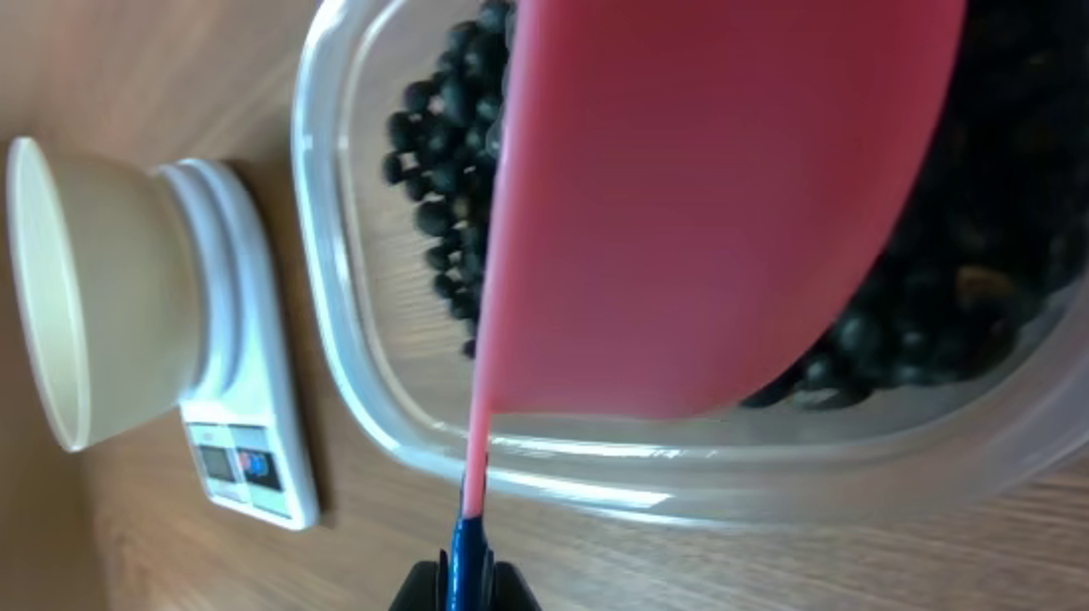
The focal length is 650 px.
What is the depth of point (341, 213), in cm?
17.1
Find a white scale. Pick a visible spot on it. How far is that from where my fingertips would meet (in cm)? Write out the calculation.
Where the fingertips would meet: pixel (467, 594), depth ~ 9.5 cm
White scale: pixel (239, 408), depth ~ 37.2 cm
Ahead = object depth - fingertip depth = 37.2 - 9.5 = 27.7 cm
Right of the fingertips ~ -13.2 cm
Down from the fingertips ~ -0.5 cm
Total distance = sqrt(ahead**2 + right**2 + down**2) = sqrt(27.7**2 + (-13.2)**2 + (-0.5)**2) = 30.7 cm
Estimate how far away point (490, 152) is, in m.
0.153
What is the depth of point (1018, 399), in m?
0.122
